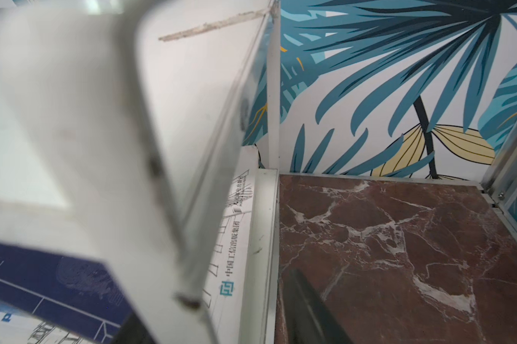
Distance of the blue book @ (65,290) from the gripper fingertips? Roughly is fine.
about 14 centimeters
